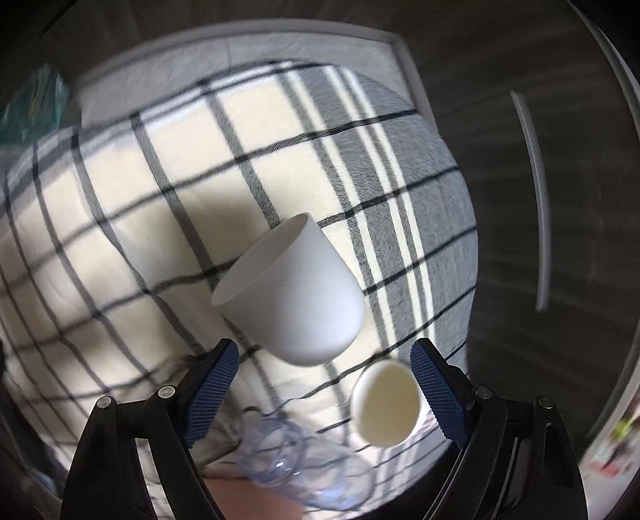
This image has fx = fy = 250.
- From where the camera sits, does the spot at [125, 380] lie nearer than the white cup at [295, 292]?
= no
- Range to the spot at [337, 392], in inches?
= 7.9
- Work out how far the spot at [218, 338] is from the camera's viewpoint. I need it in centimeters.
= 15.7
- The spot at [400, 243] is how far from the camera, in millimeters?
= 196
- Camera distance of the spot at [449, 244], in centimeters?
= 21.7
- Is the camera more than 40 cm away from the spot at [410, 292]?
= no
